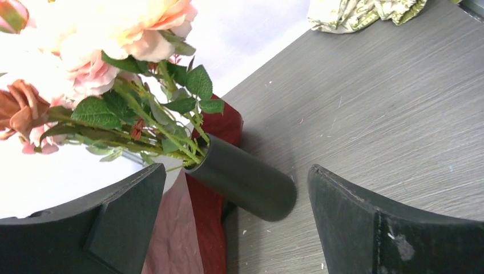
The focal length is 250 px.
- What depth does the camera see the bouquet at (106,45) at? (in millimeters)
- Approximately 177 millimeters.
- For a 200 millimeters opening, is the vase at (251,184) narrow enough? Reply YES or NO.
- YES
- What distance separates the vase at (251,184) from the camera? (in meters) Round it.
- Depth: 0.40 meters.
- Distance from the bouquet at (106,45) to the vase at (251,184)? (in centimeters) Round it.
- ~29 centimeters
